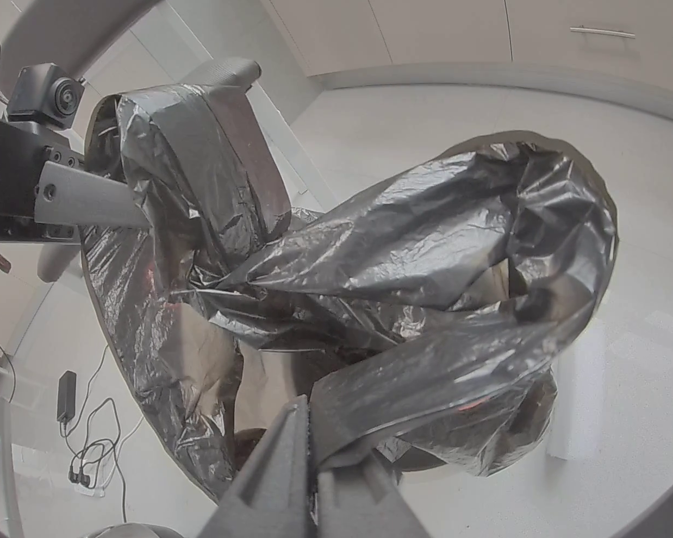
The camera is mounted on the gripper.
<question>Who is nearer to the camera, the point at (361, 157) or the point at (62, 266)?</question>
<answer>point at (62, 266)</answer>
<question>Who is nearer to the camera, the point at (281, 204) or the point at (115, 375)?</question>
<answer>point at (281, 204)</answer>
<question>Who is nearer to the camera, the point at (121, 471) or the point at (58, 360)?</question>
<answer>point at (121, 471)</answer>
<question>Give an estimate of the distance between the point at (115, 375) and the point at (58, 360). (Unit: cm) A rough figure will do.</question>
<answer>64</answer>
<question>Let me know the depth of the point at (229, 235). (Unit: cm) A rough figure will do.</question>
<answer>11</answer>
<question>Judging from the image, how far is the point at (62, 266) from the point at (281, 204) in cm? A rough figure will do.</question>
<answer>32</answer>
